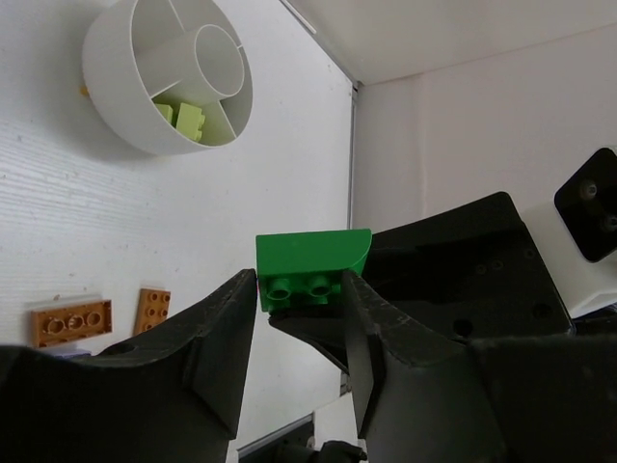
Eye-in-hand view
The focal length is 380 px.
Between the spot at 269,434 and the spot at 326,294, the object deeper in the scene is the spot at 269,434.
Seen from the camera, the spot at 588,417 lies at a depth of 3.0 cm.
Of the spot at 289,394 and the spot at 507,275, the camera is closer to the spot at 507,275.
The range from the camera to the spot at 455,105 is 82.1 cm.
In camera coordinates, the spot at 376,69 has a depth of 87.0 cm.
